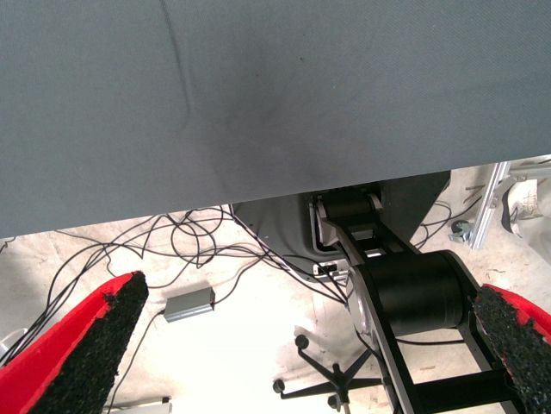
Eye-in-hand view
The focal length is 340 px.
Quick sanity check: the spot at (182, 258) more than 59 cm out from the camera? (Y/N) Y
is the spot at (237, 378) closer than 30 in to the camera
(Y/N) N
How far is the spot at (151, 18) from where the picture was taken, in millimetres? approximately 175 mm
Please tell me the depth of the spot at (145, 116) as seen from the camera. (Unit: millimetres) approximately 201 mm
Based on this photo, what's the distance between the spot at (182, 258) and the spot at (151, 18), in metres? approximately 1.295 m
